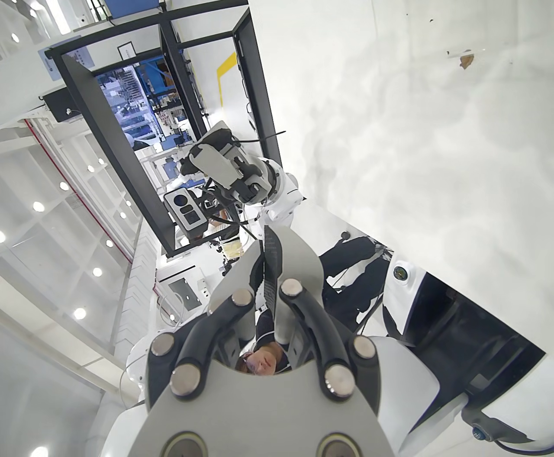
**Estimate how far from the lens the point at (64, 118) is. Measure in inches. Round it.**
103in

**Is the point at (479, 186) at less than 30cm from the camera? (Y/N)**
Y

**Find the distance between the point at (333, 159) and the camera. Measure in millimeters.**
377mm

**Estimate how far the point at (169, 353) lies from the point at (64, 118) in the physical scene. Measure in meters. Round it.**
3.99m

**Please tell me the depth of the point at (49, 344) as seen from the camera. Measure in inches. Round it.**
90in

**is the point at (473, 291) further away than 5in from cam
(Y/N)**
Y

